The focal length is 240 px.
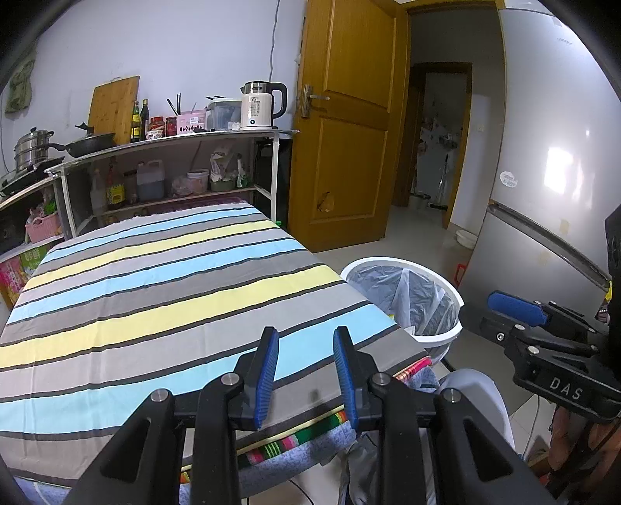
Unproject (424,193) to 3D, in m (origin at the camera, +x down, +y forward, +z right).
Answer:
(-1.145, 3.083, 1.710)

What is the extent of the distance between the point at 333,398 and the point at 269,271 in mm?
211

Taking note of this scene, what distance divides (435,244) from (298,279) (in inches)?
76.77

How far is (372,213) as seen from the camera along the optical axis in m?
1.60

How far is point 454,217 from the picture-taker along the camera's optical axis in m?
2.25

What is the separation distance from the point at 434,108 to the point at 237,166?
9.981 feet

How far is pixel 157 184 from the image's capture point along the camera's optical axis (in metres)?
1.01

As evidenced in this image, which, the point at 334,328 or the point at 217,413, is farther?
the point at 334,328

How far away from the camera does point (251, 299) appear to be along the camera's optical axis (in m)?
0.28

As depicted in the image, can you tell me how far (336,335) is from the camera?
0.12m

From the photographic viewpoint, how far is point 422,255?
1668 millimetres

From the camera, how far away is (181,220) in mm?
479

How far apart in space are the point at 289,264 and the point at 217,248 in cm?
13.1

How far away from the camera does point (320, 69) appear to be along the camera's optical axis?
2.903 feet

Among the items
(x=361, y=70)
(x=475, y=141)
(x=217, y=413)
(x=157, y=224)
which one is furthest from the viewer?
(x=475, y=141)

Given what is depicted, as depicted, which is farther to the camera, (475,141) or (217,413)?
(475,141)

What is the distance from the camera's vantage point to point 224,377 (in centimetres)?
7.8

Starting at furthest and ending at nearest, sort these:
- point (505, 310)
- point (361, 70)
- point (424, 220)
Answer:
point (424, 220) → point (361, 70) → point (505, 310)

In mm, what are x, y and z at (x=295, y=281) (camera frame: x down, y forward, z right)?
(14, 323, -17)

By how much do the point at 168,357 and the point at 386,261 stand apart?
1.436 feet

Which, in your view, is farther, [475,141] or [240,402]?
[475,141]

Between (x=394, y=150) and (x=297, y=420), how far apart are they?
1687mm

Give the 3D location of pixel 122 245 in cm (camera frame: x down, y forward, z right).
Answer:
(-5.1, 36.3, -36.5)
